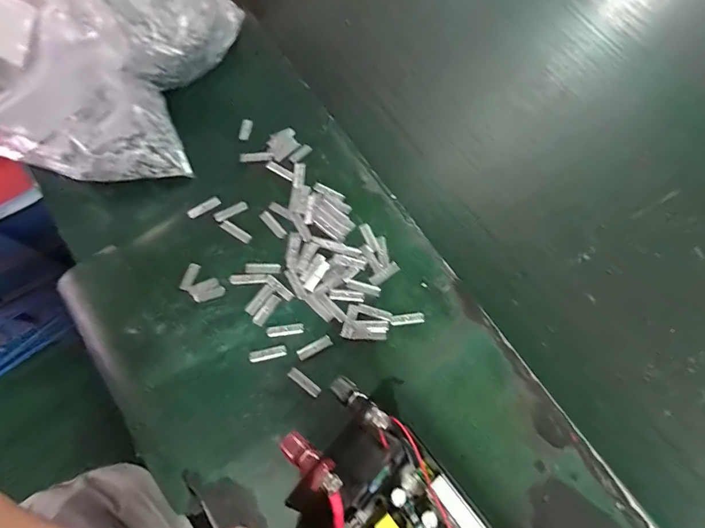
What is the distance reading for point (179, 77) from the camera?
0.390 metres

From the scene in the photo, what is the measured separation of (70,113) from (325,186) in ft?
0.737

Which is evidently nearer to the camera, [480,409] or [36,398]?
[480,409]

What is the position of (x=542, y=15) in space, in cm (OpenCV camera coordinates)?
(55.6, -72.7, 115.4)

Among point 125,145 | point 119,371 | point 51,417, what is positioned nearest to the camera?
point 119,371

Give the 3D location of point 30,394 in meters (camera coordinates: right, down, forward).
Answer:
(-0.759, 0.307, 0.928)

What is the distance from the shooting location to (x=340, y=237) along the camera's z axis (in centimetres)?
37.9

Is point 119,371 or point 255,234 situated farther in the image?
point 255,234

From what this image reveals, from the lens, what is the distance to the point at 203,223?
0.376 m

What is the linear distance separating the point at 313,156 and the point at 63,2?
0.718ft

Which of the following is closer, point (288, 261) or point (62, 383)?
point (288, 261)

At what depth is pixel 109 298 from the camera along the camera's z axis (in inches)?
13.68

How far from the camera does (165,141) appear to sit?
37.9 cm

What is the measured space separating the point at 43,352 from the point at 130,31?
95.2 centimetres

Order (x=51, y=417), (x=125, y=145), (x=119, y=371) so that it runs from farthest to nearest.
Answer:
(x=51, y=417) → (x=125, y=145) → (x=119, y=371)

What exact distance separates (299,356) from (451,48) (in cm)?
113.8

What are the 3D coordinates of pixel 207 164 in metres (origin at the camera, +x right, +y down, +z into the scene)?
(-0.201, -0.138, 0.547)

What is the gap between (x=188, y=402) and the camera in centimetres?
32.3

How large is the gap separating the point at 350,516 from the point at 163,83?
0.425 meters

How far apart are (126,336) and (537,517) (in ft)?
1.217

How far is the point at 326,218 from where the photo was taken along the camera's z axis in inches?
15.12

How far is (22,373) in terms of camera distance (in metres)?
0.944

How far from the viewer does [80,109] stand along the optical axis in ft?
1.089
